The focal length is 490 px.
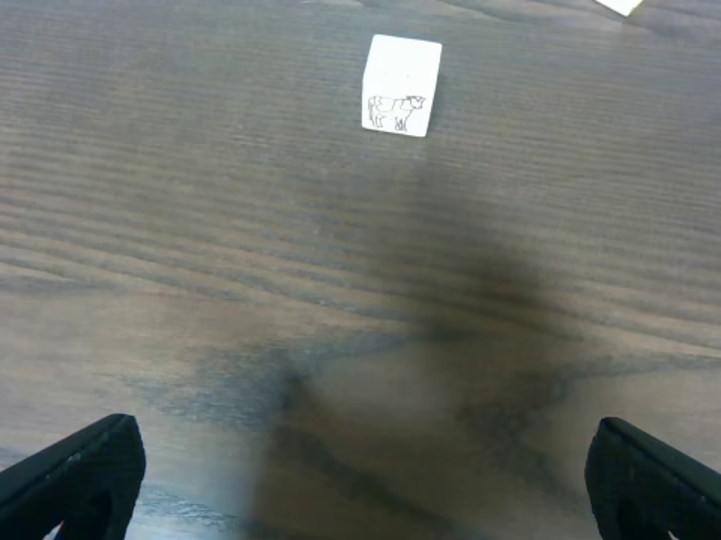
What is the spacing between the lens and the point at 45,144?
8.75 inches

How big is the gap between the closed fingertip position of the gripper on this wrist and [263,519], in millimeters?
86

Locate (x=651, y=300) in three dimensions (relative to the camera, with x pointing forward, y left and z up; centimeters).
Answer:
(19.5, -11.7, -1.2)

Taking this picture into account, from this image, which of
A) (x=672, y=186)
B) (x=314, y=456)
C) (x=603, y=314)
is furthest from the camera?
(x=672, y=186)

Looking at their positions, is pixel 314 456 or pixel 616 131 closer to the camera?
pixel 314 456

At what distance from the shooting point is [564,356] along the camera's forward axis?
18.5 centimetres

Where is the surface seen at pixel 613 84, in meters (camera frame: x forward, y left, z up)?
(0.245, -0.128, 0.094)

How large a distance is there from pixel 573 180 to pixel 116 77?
22.5cm

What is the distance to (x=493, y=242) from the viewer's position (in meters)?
0.205

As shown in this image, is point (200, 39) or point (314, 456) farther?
point (200, 39)

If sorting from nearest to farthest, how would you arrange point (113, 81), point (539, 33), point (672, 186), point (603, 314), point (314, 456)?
1. point (314, 456)
2. point (603, 314)
3. point (672, 186)
4. point (113, 81)
5. point (539, 33)

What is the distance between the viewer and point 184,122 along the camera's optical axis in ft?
0.752

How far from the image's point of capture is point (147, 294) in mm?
192

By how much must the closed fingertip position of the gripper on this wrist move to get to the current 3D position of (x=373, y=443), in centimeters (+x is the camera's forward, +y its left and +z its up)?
(7.5, -0.5, -2.7)

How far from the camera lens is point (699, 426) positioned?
0.573ft

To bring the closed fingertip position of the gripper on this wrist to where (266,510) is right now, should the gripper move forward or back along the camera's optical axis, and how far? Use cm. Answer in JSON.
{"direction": "forward", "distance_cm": 6.5}

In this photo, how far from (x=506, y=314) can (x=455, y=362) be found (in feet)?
0.095

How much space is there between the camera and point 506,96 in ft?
0.788

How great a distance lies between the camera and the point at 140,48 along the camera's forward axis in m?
0.249

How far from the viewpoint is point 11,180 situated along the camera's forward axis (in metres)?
0.213

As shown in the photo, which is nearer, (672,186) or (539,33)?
(672,186)

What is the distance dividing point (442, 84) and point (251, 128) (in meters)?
0.096

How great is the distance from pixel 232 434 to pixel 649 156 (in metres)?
0.219

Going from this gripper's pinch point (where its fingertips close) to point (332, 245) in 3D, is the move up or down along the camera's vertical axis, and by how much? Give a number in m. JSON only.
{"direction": "up", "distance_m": 0.044}

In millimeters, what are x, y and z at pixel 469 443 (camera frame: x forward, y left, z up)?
(171, -38, -61)

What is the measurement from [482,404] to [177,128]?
0.594 feet

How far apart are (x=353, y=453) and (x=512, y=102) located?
0.587 feet
